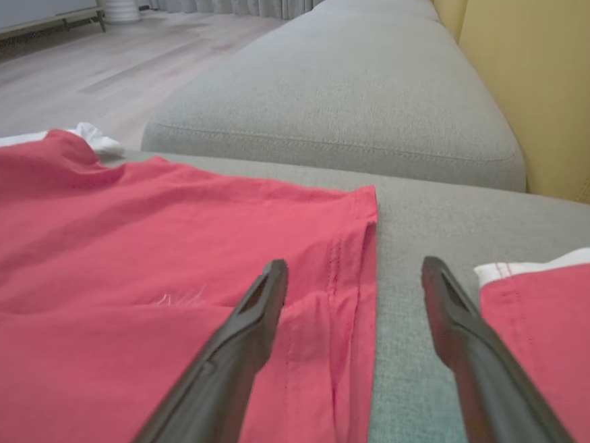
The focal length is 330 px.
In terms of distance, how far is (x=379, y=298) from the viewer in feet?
0.55

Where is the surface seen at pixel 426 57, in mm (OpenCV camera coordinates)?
(267, -335, 659)

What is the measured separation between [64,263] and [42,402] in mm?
80

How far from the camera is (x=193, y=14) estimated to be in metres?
3.31

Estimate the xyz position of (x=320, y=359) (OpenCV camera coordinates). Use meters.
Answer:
(0.010, 0.057, 0.134)

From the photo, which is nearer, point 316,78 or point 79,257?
point 79,257

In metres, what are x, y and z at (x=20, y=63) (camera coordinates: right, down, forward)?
(-1.478, -0.855, 2.026)

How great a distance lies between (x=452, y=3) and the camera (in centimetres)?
127.2

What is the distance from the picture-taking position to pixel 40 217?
228 mm

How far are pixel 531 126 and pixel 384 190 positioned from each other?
1.161 feet

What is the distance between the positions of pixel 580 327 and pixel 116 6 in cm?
347.6

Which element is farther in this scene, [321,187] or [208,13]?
[208,13]

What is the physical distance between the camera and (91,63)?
6.517 ft

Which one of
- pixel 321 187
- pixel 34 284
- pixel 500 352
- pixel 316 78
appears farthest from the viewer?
pixel 316 78

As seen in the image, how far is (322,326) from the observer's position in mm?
144

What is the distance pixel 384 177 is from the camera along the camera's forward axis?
1.007 feet

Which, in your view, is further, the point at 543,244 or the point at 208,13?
the point at 208,13

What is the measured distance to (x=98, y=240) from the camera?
0.20 m

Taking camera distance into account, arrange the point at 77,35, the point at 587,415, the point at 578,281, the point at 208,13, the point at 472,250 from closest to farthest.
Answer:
1. the point at 587,415
2. the point at 578,281
3. the point at 472,250
4. the point at 77,35
5. the point at 208,13

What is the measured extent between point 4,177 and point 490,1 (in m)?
1.04

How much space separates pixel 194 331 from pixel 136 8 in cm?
351.0

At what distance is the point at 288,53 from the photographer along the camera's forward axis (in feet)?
2.11

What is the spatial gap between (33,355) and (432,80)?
0.59 metres
